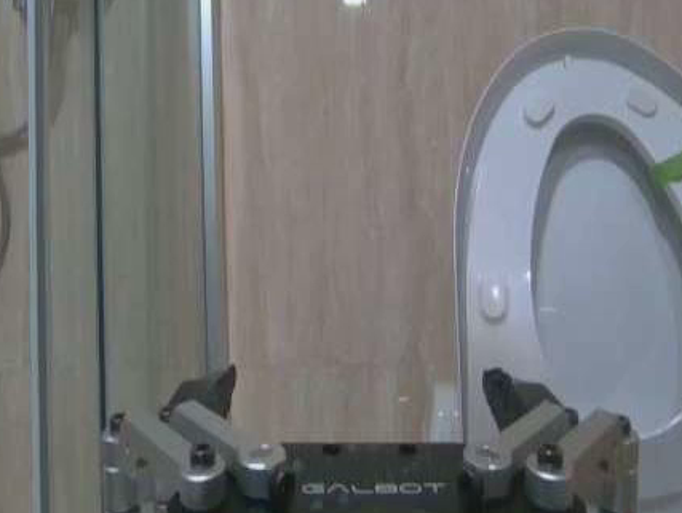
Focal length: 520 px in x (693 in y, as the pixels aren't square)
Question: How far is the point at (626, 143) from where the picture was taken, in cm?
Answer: ~67.6 cm.

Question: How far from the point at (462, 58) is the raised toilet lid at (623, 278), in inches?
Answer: ~17.7 in.

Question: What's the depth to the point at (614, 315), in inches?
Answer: ~26.2 in.

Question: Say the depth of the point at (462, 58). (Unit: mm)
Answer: ~971 mm.

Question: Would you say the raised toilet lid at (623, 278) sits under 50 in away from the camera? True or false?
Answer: True.

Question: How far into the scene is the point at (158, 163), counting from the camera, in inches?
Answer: ~32.8 in.

